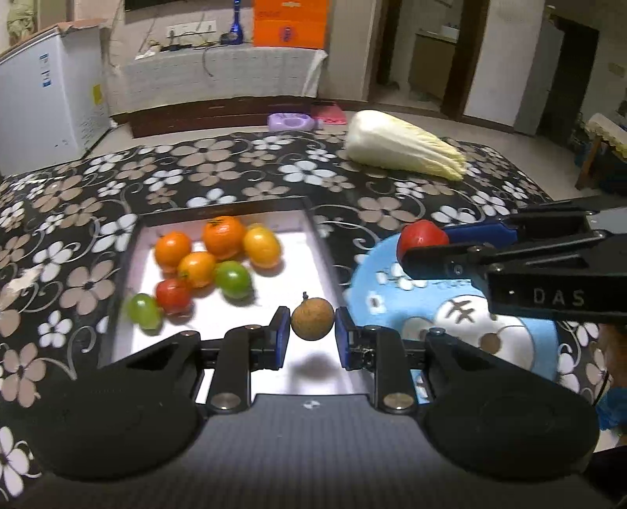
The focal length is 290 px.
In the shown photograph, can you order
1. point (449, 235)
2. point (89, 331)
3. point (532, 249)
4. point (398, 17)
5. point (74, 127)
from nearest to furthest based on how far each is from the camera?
point (532, 249)
point (449, 235)
point (89, 331)
point (74, 127)
point (398, 17)

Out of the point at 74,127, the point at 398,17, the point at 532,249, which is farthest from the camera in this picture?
the point at 398,17

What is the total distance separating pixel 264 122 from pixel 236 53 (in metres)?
0.481

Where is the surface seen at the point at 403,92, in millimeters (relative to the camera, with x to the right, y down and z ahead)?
(1002, -1711, 2844)

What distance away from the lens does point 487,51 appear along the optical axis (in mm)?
1847

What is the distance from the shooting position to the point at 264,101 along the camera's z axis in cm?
157.2

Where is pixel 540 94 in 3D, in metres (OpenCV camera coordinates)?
(2.581, -1.723, 2.222)

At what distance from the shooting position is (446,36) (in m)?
2.282

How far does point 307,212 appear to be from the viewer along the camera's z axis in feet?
0.935

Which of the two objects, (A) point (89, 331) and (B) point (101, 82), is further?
(B) point (101, 82)

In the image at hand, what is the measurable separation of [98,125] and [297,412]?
7.211ft

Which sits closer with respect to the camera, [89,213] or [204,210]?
[204,210]

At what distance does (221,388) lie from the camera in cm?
6.4

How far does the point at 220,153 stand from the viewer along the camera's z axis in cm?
44.5

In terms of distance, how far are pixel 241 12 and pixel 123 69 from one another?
2.684 feet

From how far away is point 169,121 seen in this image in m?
1.524

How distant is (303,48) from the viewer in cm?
138.0

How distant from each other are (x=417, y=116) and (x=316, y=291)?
2503mm

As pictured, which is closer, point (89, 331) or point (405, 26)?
point (89, 331)

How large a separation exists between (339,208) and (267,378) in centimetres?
22.6

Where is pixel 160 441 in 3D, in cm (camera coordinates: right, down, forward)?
(-3.0, 3.8, 4.2)

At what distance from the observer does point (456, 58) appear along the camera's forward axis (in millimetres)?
2097

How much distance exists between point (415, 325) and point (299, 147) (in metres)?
0.353
